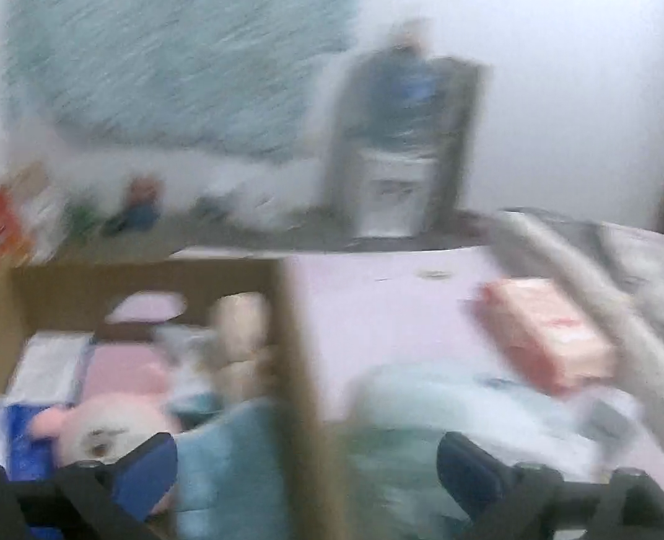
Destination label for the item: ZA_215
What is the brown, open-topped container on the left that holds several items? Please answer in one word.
Box

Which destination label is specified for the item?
Label ZA_215

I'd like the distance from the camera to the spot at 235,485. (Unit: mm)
Around 284 millimeters.

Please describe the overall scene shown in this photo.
The photo is a blurry indoor view with the two dark fingers of a gripper at the bottom edge. On the left is an open cardboard box holding a pink plush toy, a blue cloth and other items, and beside it is a pale pink surface with a plastic-like bundle and a pinkish-red package. In the background, a white stand with a blue water bottle on top stands near a pale wall.

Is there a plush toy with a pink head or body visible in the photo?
Yes, a pink plush toy is visible.

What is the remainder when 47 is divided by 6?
The remainder is 5, because 6 multiplied by 7 is 42.

